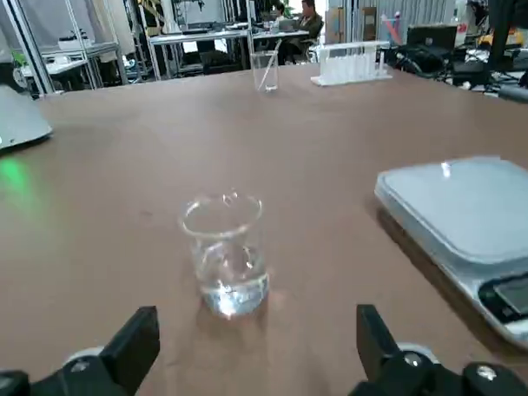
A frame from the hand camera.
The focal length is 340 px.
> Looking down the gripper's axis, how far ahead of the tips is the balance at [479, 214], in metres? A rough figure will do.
0.12 metres forward.
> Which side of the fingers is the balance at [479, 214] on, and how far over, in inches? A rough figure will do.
7 inches right.
